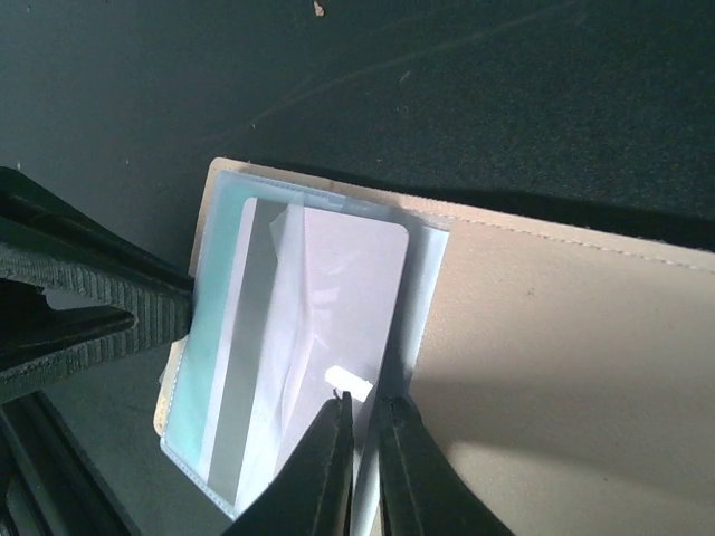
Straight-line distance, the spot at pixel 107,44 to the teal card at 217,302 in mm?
178
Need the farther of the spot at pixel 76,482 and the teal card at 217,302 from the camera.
spot at pixel 76,482
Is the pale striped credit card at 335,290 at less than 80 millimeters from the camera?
No
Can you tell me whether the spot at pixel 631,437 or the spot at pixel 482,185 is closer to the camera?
spot at pixel 631,437
